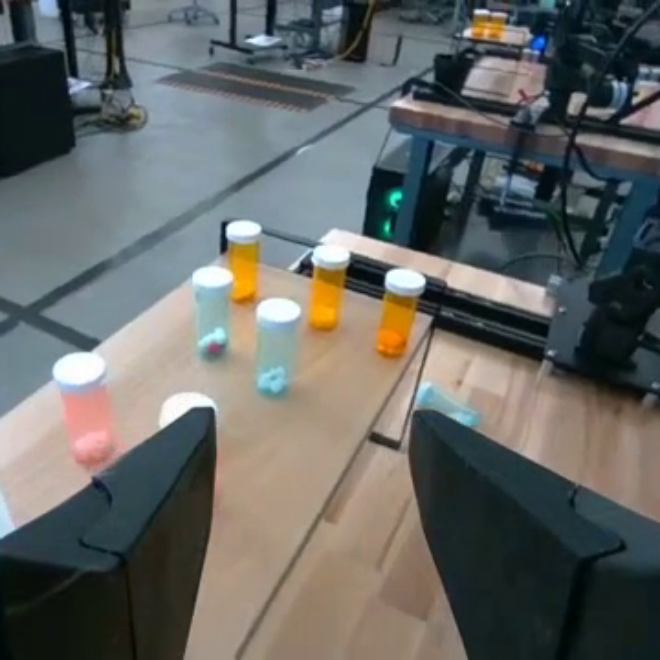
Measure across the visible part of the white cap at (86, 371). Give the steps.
Physical size ~ 2.6 cm
Opposite edges: (54, 371), (105, 371)
Apparent size = 105 - 54 = 51 px
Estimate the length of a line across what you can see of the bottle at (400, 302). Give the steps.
Physical size ~ 6.4 cm
Opposite edges: (393, 355), (406, 270)
Apparent size = sqrt((406 - 393)**2 + (355 - 270)**2) = 86 px
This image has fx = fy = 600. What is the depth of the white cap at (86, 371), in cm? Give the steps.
Distance from the camera = focal length * physical size / apparent size = 600 * 2.6 / 51 = 30.6 cm
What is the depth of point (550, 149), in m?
1.544
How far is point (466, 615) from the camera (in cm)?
8.5
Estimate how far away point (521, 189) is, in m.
2.634
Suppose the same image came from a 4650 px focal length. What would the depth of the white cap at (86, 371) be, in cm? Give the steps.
Distance from the camera = focal length * physical size / apparent size = 4650 * 2.6 / 51 = 237.1 cm
